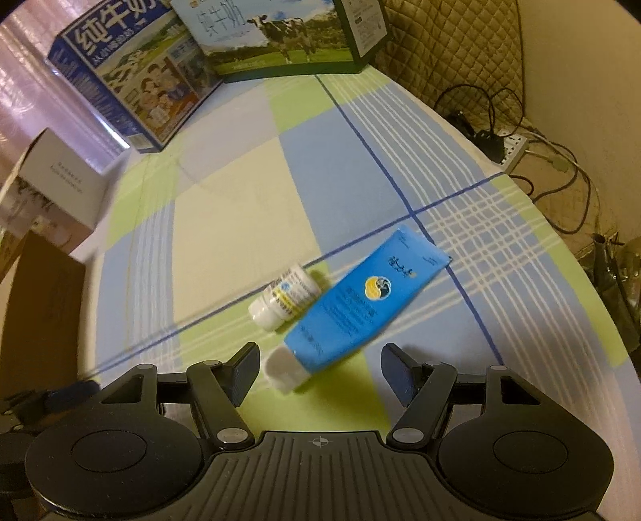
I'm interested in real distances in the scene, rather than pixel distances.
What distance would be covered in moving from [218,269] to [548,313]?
0.827 ft

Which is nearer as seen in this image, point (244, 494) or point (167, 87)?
point (244, 494)

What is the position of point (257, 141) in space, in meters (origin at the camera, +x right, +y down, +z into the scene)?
(-0.071, -0.151, 0.307)

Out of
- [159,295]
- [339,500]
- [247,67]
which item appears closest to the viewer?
[339,500]

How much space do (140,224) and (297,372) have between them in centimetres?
29.2

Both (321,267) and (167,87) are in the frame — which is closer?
(321,267)

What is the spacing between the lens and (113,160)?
473 millimetres

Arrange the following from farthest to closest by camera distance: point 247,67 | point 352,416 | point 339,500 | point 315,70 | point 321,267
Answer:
point 247,67
point 315,70
point 321,267
point 352,416
point 339,500

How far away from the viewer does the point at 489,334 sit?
0.515 ft

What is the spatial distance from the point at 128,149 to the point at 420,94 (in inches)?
23.17

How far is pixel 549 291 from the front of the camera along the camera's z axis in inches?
5.96

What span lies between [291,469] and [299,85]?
40.5cm

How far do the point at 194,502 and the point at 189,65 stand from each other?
534mm

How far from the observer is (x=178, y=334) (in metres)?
0.23

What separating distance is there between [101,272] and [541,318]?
460mm

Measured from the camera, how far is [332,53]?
290mm

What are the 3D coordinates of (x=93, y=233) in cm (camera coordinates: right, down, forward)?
(-35.8, -6.7, 37.1)

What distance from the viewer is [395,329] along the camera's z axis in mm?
180

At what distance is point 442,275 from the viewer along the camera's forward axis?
0.18 m

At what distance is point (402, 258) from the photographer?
0.20 m

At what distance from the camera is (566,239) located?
426mm

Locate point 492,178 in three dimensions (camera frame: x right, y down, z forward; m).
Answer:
(0.135, -0.077, 0.198)
